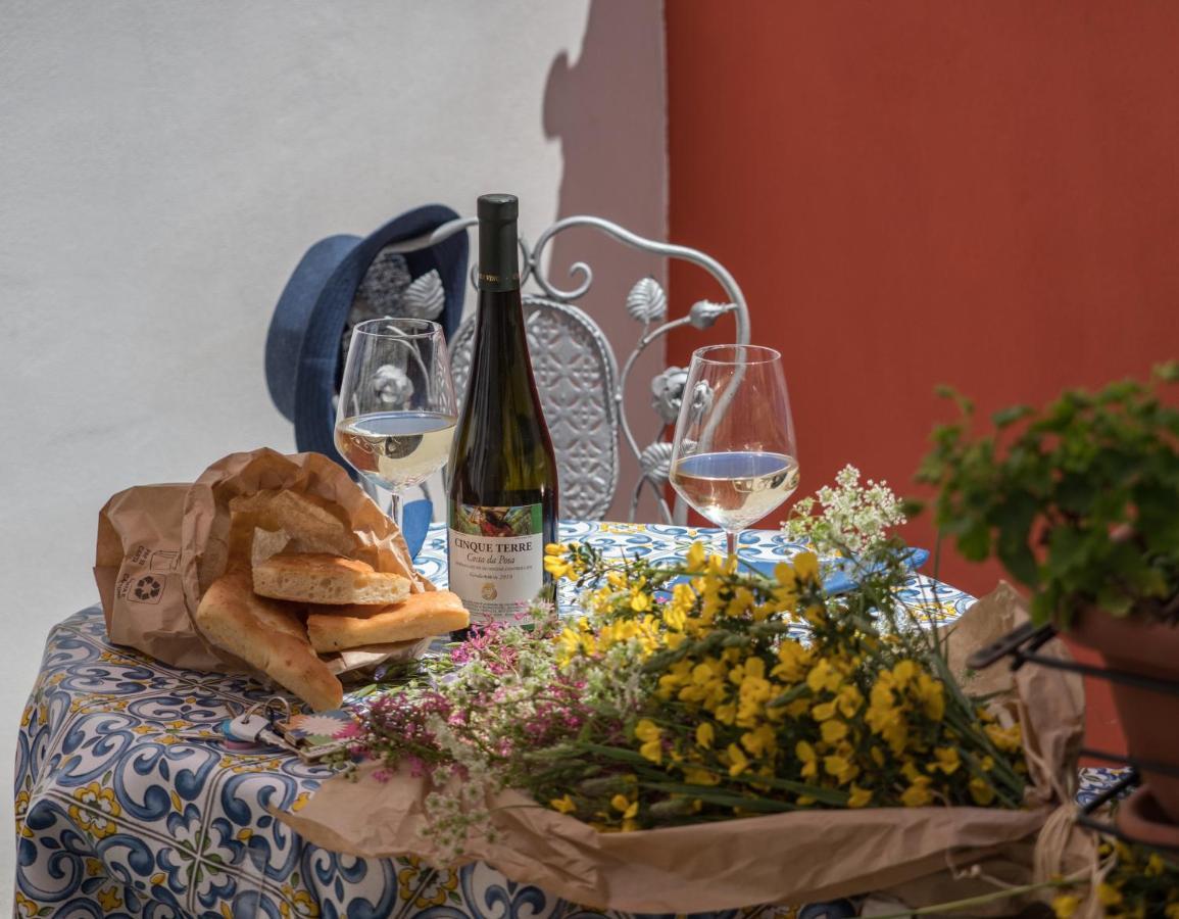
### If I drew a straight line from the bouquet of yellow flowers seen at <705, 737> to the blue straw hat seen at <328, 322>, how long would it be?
1.06 m

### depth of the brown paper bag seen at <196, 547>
1.41 m

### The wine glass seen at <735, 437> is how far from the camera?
1.42 m

